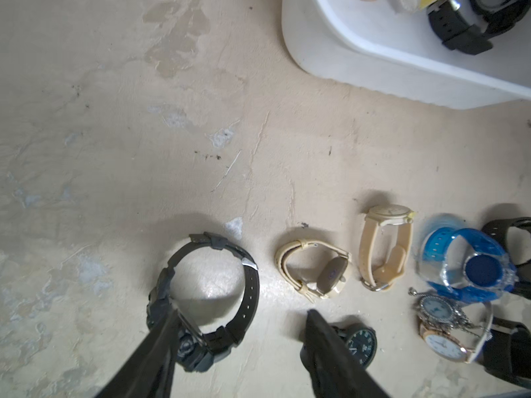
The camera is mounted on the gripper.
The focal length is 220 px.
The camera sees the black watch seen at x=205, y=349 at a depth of 135 mm.
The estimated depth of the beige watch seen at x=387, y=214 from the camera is 188 mm.
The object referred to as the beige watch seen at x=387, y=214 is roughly 73 mm long.
